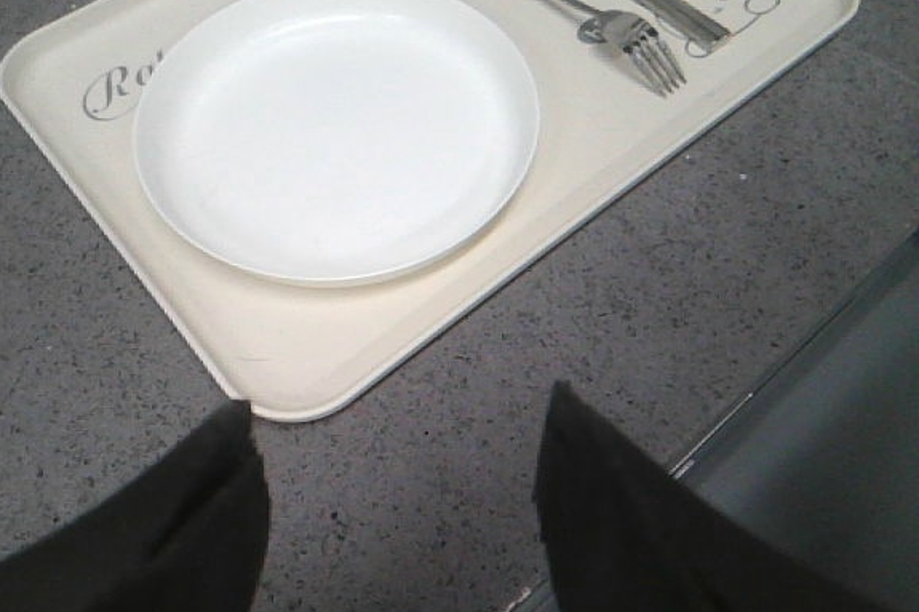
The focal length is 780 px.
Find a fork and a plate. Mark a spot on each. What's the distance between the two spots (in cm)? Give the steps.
Fork: at (622, 31), depth ≈ 39.4 cm
Plate: at (338, 128), depth ≈ 37.4 cm
Difference in the image plane ≈ 15.0 cm
Depth difference = 39.4 − 37.4 = 2.0 cm
Distance = √(difference in the image plane² + depth difference²) = √(15.0² + 2.0²) = 15.1 cm
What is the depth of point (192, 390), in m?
0.307
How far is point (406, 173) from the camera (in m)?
0.357
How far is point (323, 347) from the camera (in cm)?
31.4
